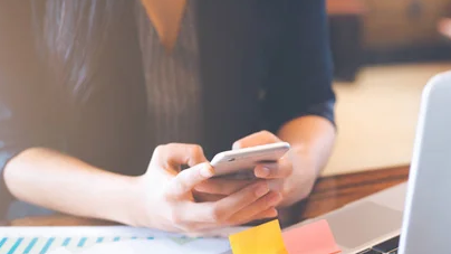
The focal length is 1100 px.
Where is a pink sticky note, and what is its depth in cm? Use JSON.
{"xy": [309, 242], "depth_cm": 108.1}
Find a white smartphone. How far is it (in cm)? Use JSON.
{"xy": [248, 159], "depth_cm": 103.2}
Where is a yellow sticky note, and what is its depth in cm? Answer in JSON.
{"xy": [258, 245], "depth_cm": 105.9}
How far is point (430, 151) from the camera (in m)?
0.86
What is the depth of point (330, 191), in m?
1.28
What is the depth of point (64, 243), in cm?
113.9
